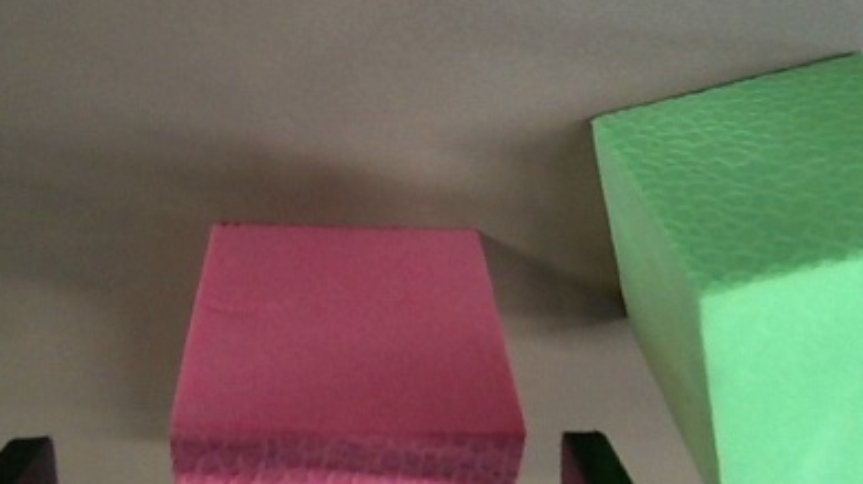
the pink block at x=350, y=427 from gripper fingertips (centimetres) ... 3
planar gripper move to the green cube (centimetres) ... right 8 / up 4
